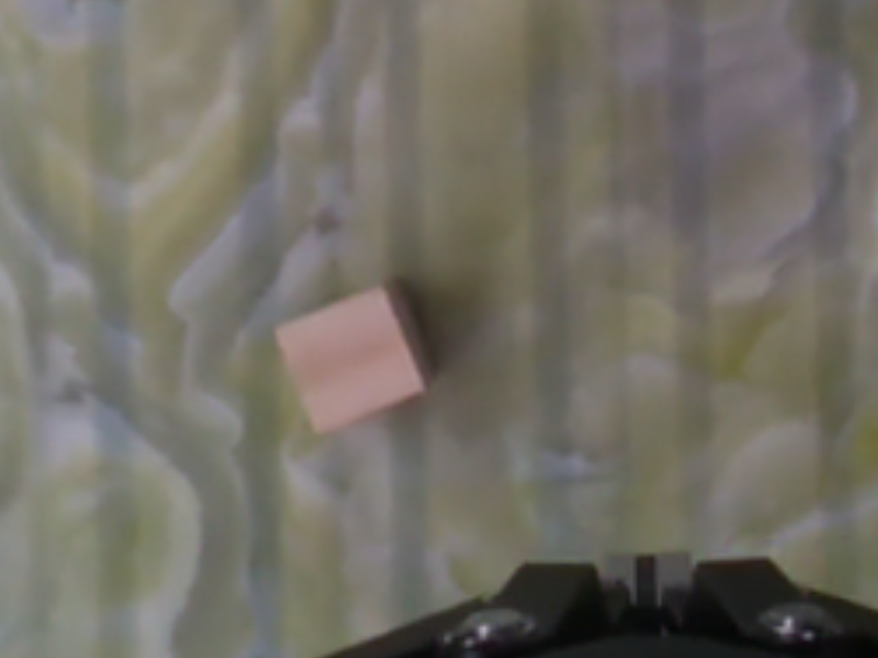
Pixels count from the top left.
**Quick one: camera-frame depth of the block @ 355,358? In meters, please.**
about 0.410 m

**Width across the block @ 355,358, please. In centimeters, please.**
about 3.3 cm

